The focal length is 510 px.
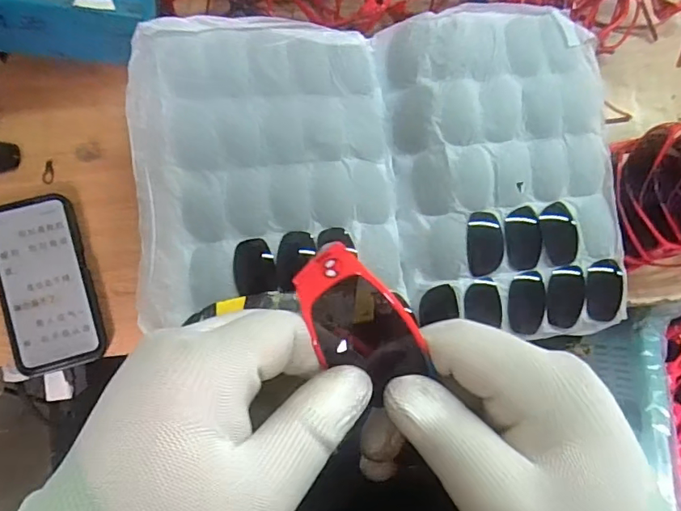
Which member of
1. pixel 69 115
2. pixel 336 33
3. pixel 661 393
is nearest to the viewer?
pixel 336 33

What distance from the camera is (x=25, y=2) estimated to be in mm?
423

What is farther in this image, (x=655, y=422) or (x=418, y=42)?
(x=655, y=422)

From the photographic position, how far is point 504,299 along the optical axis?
44.0 centimetres

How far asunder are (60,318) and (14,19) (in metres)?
0.26

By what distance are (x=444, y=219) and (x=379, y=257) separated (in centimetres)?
6.6

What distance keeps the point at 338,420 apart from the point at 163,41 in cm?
34.7

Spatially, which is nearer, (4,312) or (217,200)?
(217,200)

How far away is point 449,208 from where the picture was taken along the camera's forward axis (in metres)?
0.45

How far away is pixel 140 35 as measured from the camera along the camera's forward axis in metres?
0.41

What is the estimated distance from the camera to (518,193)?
458 millimetres

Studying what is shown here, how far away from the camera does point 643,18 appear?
600 millimetres

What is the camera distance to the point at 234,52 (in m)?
0.42

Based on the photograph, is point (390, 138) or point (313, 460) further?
point (390, 138)

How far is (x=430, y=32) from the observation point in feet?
1.49

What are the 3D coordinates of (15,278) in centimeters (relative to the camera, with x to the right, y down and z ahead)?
(-30.8, 2.2, 48.0)

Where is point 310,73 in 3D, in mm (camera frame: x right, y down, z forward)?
(-25, -152, 434)

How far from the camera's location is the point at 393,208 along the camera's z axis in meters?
0.46

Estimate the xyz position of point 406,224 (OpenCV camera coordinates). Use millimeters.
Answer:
(58, -27, 455)

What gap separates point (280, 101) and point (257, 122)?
0.03 metres

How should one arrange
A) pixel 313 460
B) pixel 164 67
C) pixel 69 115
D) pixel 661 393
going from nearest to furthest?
pixel 313 460 → pixel 164 67 → pixel 69 115 → pixel 661 393

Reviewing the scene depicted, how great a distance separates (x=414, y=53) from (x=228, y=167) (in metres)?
0.19

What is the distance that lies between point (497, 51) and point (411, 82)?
82 mm
